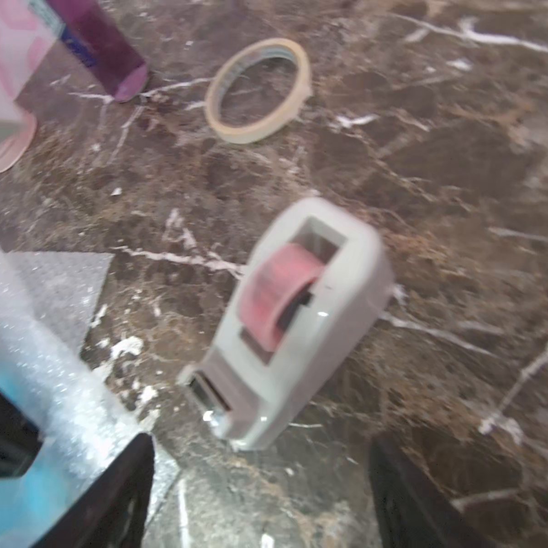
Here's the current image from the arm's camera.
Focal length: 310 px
1. A puck slides from the dark purple bottle at (80, 23) horizontally toward the left border of the image. Will it go over the image's central vertical line?
no
2. After an up-down flip of the picture, where would the pale tape roll sit relative to the dark purple bottle at (80, 23): right or left?
right
